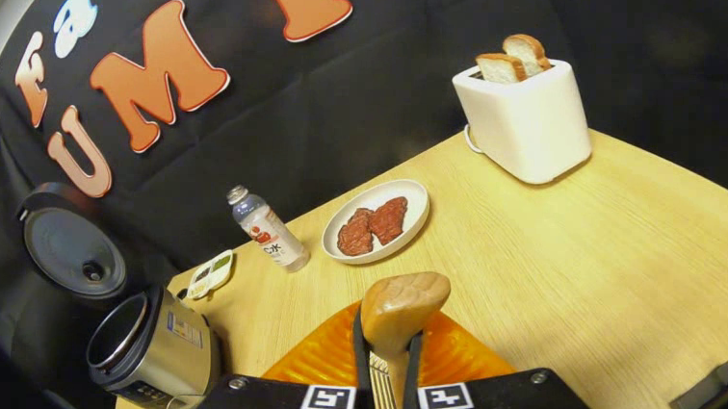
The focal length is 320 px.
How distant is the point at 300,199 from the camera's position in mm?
789

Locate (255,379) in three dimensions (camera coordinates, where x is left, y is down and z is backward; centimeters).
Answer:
(3.3, 6.1, -7.5)

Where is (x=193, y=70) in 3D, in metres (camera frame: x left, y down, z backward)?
(0.408, -0.335, -0.575)

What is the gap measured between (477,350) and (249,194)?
0.483 meters

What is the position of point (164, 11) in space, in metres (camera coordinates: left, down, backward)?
(0.494, -0.490, -0.474)

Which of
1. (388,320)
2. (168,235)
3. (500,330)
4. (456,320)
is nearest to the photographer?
(388,320)

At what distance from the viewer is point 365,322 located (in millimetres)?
113

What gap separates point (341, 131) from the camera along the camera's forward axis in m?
0.693

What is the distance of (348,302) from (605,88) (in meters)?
0.777

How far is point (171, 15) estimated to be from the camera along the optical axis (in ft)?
1.597

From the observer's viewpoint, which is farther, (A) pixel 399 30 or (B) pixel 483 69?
(A) pixel 399 30

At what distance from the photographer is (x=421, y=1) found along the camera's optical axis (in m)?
0.526

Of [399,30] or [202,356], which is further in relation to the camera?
[399,30]

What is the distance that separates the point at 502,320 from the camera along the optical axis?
26.2 centimetres

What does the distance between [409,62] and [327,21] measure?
211 mm

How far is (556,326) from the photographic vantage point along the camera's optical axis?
0.721ft

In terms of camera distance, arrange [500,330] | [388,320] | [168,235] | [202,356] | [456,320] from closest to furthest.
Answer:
[388,320]
[500,330]
[456,320]
[202,356]
[168,235]

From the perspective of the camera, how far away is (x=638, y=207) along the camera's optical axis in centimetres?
24.7

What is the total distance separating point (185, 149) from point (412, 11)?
2.191 feet

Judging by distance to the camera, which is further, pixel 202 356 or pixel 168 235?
pixel 168 235

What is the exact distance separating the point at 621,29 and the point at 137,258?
163.4 cm

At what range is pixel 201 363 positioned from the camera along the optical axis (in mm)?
324

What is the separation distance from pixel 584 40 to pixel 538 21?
13.0 cm
